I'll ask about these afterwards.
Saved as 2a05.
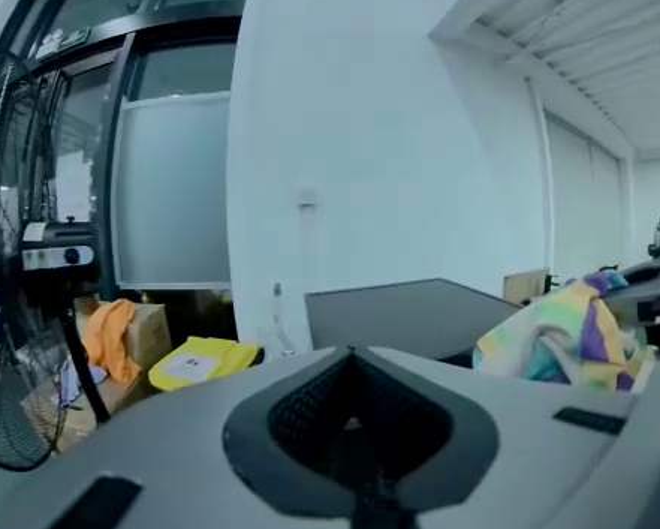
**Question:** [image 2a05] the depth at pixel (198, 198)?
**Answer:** The camera is 1242 millimetres from pixel (198, 198).

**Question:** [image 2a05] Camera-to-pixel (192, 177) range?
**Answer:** It's 1212 millimetres away.

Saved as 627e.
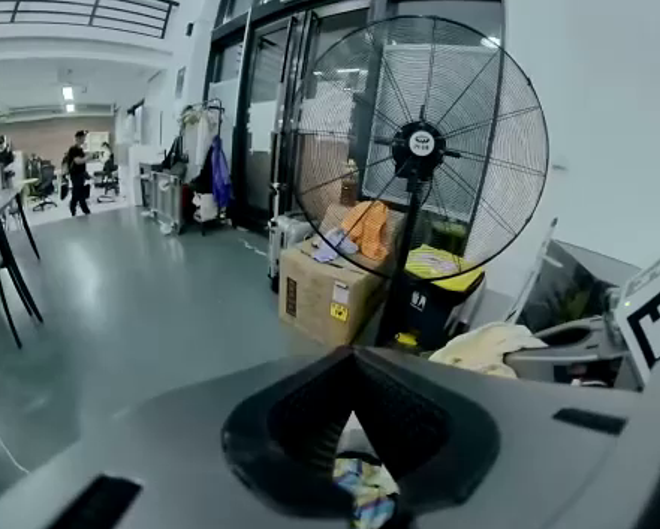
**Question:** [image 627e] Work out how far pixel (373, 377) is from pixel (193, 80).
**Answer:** approx 3935 millimetres

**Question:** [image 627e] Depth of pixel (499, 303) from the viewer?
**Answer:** It's roughly 1005 millimetres from the lens.

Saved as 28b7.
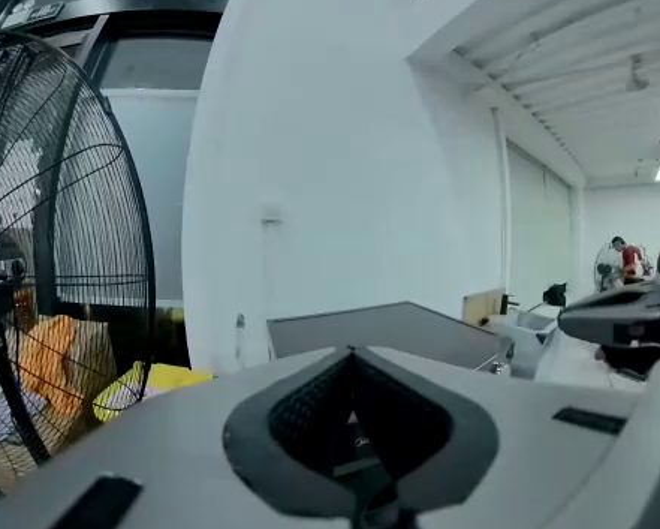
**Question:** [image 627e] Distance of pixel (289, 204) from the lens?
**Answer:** Looks like 2267 millimetres.

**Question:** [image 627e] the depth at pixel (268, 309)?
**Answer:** Looks like 1489 millimetres.

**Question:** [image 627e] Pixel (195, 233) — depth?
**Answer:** 2502 millimetres.

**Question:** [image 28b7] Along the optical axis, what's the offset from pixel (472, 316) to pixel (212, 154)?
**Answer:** My estimate is -727 millimetres.

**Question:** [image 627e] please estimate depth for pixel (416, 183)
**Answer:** About 616 millimetres from the camera.

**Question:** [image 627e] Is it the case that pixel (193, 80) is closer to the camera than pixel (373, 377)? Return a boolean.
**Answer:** False

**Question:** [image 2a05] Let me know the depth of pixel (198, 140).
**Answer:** 1171 millimetres or so.

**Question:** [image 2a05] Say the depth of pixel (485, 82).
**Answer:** 1081 millimetres.

